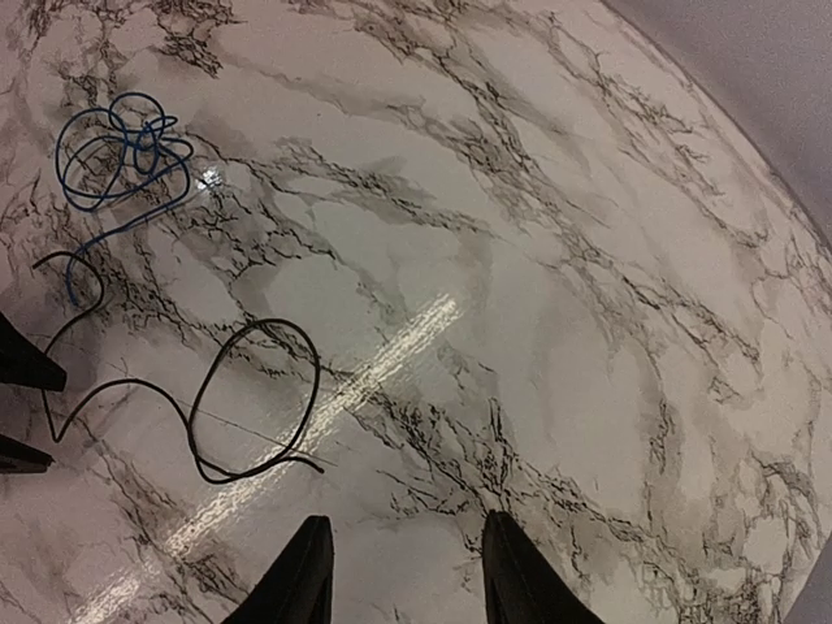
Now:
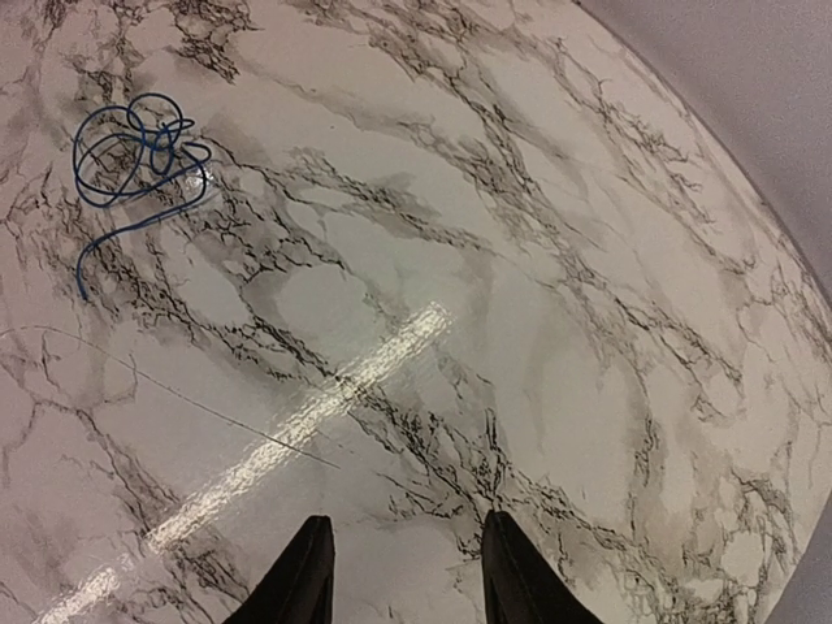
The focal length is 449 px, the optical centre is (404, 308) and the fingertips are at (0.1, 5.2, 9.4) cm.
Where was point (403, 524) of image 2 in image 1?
[406, 522]
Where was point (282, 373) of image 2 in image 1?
[275, 370]
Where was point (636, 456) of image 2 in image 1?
[651, 443]
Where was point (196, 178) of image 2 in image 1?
[181, 175]
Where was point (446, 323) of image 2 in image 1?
[443, 309]
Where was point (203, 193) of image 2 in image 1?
[188, 189]
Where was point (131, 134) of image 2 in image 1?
[116, 136]
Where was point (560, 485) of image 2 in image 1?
[572, 476]
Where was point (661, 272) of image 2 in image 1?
[670, 247]
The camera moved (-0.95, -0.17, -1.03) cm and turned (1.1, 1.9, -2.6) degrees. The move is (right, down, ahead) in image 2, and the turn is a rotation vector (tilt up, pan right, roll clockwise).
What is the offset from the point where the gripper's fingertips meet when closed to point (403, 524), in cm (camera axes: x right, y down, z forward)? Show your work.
Same point in image 1: (406, 522)
Lens distortion: noticeable, but triangulation still works here
Corrected for the turn = (406, 522) rotated by (-1.1, -1.9, 2.6) degrees = (381, 532)
Disparity in x = 381 - 403 = -22 px
Pixels from centre = 381 - 404 = -23 px
Depth = (focal length * move right - pixels from centre * move ahead) / disparity = (449 * (-0.95) - (-23) * (-1.03)) / (-22) = (-426.55 - 23.69) / (-22) = -450.24 / (-22) = 20.5 cm
Right of the camera: about -0.1 cm
Down from the camera: about 10.7 cm
Offset = (right, down, depth) - fingertips = (-0.1, 10.7, 20.5) - (0.1, 5.2, 9.4) = (-0.2, 5.5, 11.1) cm
Between the fingers? no
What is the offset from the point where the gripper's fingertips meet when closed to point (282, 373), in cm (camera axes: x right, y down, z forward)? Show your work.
Same point in image 1: (275, 370)
Lens distortion: small
Corrected for the turn = (275, 370) rotated by (-1.1, -1.9, 2.6) degrees = (255, 373)
Disparity in x = 255 - 282 = -27 px
Pixels from centre = 255 - 404 = -149 px
Depth = (focal length * move right - pixels from centre * move ahead) / disparity = (449 * (-0.95) - (-149) * (-1.03)) / (-27) = (-426.55 - 153.47) / (-27) = -580.02 / (-27) = 21.5 cm
Right of the camera: about -6.0 cm
Down from the camera: about 3.2 cm
Offset = (right, down, depth) - fingertips = (-6.0, 3.2, 21.5) - (0.1, 5.2, 9.4) = (-6.1, -2.0, 12.1) cm
Between the fingers? no
